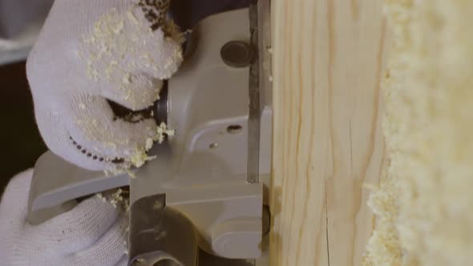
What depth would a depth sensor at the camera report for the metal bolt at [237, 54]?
20in.
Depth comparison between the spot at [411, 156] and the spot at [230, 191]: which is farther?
The spot at [230, 191].
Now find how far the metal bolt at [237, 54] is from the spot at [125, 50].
3in.
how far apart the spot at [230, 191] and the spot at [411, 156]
9in.
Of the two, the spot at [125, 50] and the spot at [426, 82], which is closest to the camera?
The spot at [426, 82].
